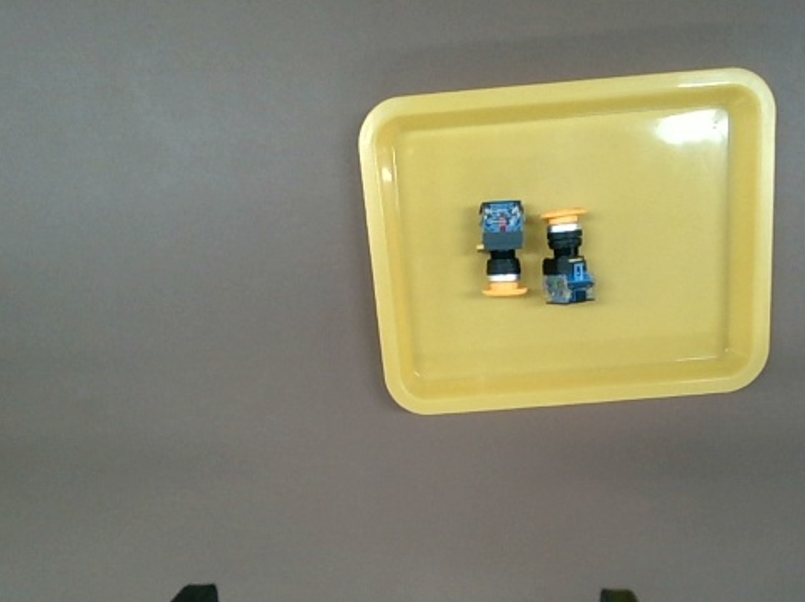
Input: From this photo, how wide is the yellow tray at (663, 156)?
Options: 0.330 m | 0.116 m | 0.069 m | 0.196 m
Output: 0.330 m
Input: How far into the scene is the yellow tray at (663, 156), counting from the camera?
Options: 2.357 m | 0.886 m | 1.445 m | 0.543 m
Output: 0.543 m
